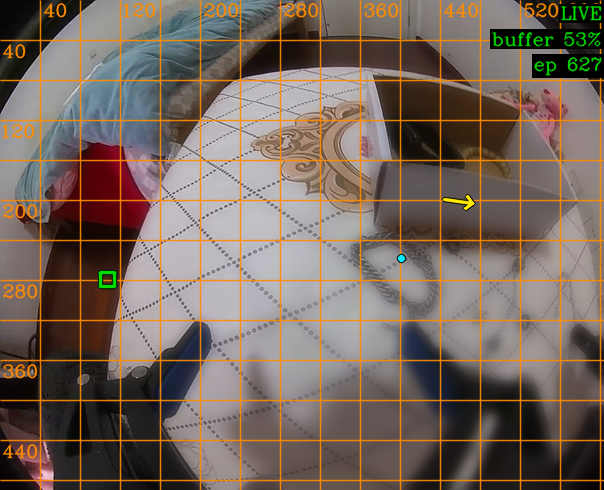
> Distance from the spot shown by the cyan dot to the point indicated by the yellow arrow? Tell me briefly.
roughly 7 cm
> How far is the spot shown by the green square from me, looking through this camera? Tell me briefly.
78 cm or so.
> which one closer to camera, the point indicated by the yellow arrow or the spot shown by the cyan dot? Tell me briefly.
The point indicated by the yellow arrow is in front.
